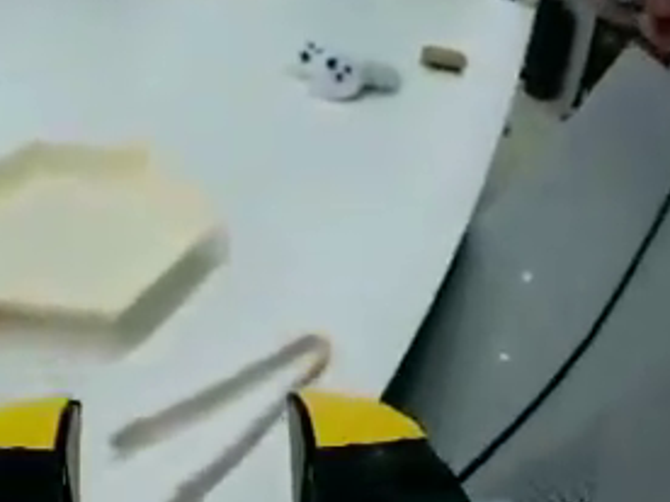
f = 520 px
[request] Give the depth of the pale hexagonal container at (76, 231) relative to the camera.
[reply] 35.1 centimetres
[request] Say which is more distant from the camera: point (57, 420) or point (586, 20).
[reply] Point (586, 20)
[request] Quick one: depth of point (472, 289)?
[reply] 39.6 centimetres
